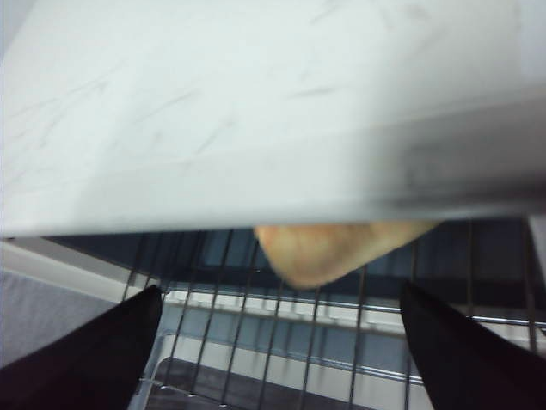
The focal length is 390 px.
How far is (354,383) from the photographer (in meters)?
0.242

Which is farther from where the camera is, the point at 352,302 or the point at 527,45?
the point at 352,302

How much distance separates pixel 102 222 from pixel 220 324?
0.250m

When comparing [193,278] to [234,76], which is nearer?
[234,76]

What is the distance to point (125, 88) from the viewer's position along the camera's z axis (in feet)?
0.384

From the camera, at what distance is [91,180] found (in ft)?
0.345

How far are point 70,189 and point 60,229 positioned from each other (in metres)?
0.012

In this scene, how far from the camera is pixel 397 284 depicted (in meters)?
0.223

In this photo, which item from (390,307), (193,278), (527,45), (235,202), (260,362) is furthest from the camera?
(193,278)

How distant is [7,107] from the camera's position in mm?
189

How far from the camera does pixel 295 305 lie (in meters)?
0.244

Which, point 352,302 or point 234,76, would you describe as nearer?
point 234,76

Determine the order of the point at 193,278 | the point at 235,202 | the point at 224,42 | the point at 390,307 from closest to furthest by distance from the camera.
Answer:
the point at 235,202 < the point at 224,42 < the point at 390,307 < the point at 193,278

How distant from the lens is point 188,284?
0.307 m

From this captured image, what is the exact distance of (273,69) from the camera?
0.078m

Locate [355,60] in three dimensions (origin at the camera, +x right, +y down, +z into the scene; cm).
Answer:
(1.4, -2.4, 6.5)

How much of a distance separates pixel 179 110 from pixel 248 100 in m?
0.023

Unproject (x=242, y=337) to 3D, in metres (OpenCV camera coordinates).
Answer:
(-0.024, 0.104, 0.306)

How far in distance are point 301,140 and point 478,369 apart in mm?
61

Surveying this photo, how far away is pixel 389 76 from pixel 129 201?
0.062 m

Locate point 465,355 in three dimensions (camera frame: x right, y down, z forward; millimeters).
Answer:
(42, 33, 85)

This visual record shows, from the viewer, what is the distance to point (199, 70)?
3.77 inches

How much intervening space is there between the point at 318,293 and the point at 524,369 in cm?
16.9
